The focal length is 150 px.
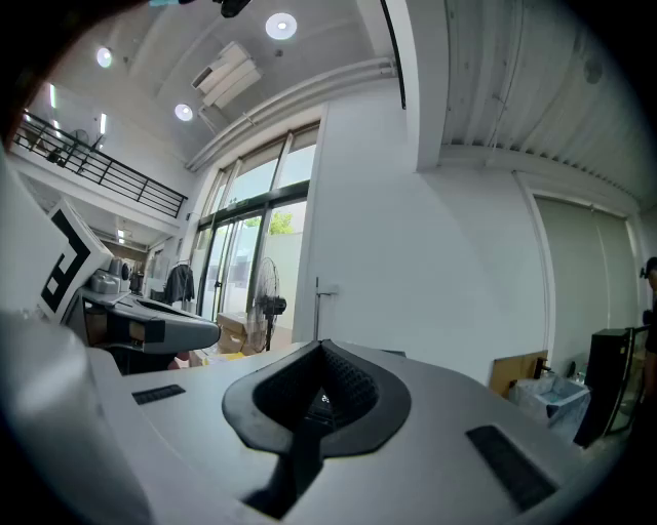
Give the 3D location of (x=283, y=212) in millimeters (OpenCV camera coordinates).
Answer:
(-609, -705, 2113)

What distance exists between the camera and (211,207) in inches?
123.75

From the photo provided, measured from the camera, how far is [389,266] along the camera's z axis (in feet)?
3.858

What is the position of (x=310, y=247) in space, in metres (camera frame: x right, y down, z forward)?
(-0.154, -0.139, 1.464)

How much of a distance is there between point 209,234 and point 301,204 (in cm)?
211.5

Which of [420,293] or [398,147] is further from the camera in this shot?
[398,147]

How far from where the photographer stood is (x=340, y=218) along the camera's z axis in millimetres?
1418

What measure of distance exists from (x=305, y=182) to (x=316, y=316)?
1.720 meters

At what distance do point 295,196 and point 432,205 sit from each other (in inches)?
65.76

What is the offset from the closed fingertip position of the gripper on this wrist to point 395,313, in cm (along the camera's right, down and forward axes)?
(52.6, 33.1, 97.8)

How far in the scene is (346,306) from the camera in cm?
123.3

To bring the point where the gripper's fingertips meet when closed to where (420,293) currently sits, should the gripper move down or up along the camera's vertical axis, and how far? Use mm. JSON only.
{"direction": "down", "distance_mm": 182}

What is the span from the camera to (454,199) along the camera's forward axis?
107.5cm

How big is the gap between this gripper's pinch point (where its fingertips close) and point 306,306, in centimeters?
129.9

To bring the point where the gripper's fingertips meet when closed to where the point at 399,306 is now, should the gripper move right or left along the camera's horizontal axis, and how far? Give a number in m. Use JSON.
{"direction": "right", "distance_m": 0.557}

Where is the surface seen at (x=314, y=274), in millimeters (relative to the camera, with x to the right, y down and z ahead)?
(-109, 108, 1392)

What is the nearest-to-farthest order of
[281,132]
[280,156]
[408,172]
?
1. [408,172]
2. [280,156]
3. [281,132]

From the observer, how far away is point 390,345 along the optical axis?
1.044 meters

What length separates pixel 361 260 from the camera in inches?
49.81

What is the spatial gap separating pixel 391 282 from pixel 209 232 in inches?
134.03

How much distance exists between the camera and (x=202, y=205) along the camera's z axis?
3104 millimetres

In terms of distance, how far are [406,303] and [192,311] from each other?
3.772 meters

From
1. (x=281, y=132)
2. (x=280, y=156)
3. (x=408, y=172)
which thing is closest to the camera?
(x=408, y=172)

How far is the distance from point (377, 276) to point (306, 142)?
8.841ft

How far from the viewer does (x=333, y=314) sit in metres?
1.258

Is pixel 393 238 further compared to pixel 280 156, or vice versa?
pixel 280 156

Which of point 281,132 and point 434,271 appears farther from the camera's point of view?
point 281,132
